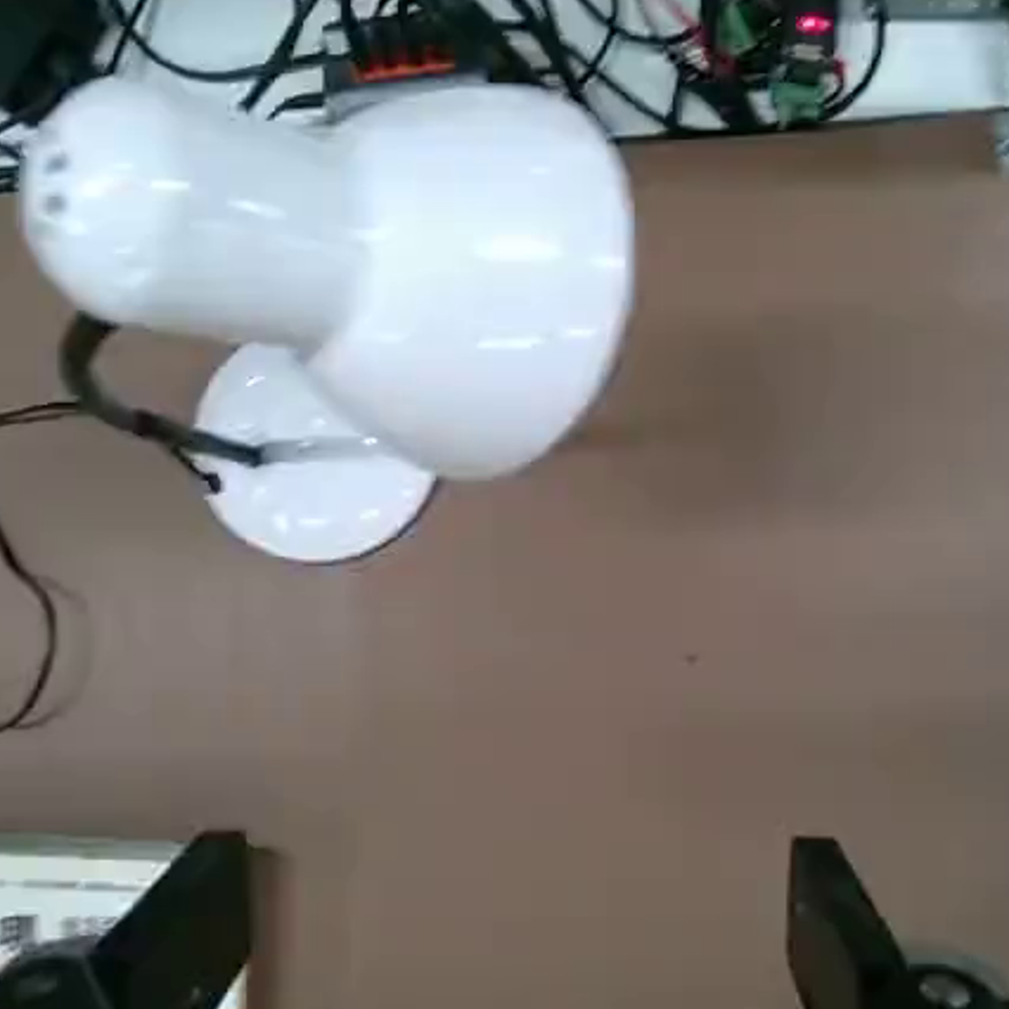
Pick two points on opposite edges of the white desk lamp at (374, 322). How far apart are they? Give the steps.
Physical size ≈ 12.5 cm
Opposite edges: (100, 317), (621, 327)
Size in pixels = √((621 − 100)² + (327 − 317)²) = 521 px
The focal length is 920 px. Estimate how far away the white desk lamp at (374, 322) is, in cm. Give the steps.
Distance from the camera = focal length × physical size ÷ size in pixels = 920 × 12.5 ÷ 521 = 22.1 cm
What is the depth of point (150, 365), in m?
0.54
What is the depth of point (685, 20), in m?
0.54
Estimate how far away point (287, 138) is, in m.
0.22
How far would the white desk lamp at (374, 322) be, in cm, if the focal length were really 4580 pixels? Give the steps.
Distance from the camera = focal length × physical size ÷ size in pixels = 4580 × 12.5 ÷ 521 = 109.9 cm
